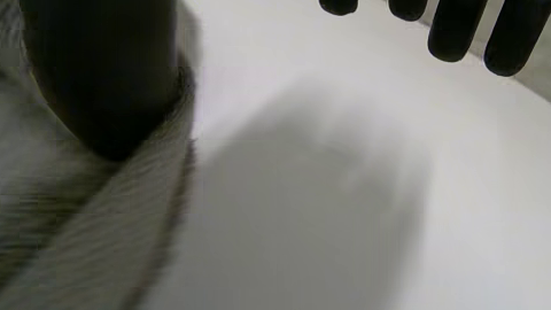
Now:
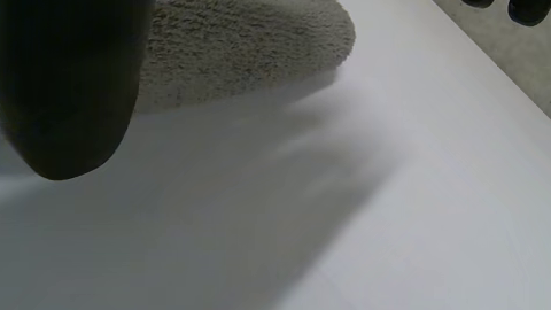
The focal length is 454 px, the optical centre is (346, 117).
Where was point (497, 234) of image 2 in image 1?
[249, 137]
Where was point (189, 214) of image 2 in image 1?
out of view
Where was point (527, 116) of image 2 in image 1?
[372, 15]
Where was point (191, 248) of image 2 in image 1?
out of view
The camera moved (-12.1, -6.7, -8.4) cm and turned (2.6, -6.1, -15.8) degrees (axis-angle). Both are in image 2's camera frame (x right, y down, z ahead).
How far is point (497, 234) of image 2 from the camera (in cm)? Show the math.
In image 1: (249, 137)
Lens distortion: small
Corrected for the turn = (249, 137) rotated by (-2.6, 6.1, 15.8) degrees = (293, 137)
Parallax in x = 293 − 497 = -204 px
Pixels from centre = 293 − 346 = -53 px
Depth = (focal length × move right − pixels from centre × move ahead) ÷ parallax = (454 × (-12.1) − (-53) × (-8.4)) ÷ (-204) = (-5493.4 − 445.2) ÷ (-204) = -5938.6 ÷ (-204) = 29.1 cm
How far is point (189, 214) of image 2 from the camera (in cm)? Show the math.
In image 1: out of view, so can't triangulate
Estimated depth ≈ 15.8 cm
